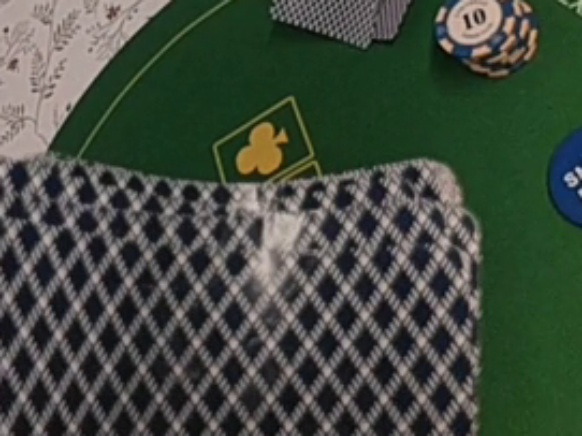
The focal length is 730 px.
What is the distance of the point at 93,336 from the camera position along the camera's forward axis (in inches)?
2.48

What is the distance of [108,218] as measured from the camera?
66 millimetres

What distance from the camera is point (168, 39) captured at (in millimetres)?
470

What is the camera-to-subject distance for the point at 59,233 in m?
0.064

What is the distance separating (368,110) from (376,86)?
0.014 m

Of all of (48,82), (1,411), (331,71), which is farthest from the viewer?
(48,82)

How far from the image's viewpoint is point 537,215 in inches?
12.06

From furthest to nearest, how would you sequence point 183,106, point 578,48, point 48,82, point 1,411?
point 48,82 > point 183,106 > point 578,48 > point 1,411

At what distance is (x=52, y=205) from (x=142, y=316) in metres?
0.013

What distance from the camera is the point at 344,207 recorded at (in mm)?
72

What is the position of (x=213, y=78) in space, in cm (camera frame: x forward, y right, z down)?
(43.7, -4.7, -8.5)

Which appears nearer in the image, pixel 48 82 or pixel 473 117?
pixel 473 117

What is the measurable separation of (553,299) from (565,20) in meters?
0.135

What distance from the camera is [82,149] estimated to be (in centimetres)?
47.9

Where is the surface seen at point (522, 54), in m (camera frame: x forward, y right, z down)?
(0.327, 0.110, -0.074)

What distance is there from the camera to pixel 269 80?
0.413 meters

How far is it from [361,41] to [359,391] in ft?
1.102

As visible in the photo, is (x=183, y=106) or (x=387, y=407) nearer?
(x=387, y=407)

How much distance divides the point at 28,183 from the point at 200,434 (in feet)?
0.091

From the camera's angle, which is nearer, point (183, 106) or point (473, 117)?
point (473, 117)

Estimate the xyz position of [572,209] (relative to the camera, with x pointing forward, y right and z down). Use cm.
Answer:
(29.7, 12.0, -0.1)

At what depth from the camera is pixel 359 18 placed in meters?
0.387
